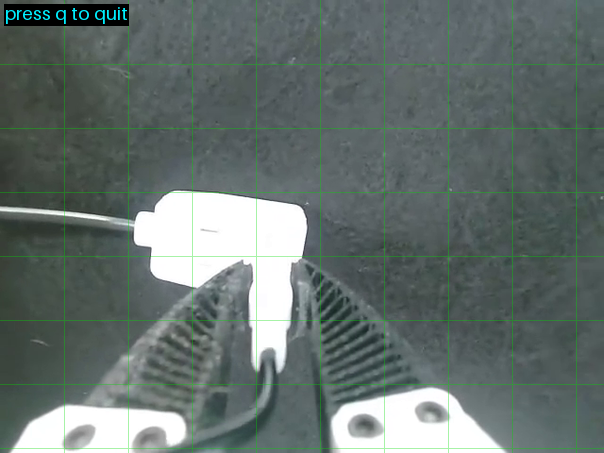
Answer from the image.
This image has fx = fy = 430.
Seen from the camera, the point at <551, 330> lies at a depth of 15.3 cm.
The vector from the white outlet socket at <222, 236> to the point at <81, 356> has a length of 8.3 cm.
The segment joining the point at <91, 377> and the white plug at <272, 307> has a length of 9.9 cm.
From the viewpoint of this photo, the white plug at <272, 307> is 11.8 cm away.
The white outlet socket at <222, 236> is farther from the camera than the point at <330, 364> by 4.6 cm.
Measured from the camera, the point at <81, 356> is 16.7 cm away.
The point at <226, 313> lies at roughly 10.4 cm from the camera.
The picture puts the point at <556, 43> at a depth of 12.2 cm.
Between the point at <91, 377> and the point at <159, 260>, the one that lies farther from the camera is the point at <91, 377>.
